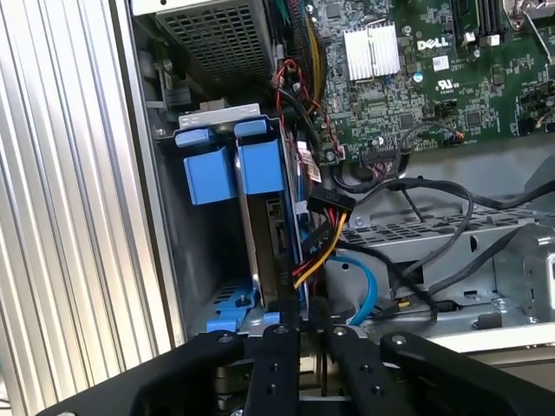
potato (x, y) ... No potato visible
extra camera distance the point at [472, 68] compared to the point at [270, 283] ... 108 mm
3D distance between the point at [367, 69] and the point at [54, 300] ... 403 mm
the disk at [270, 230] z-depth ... 192 mm
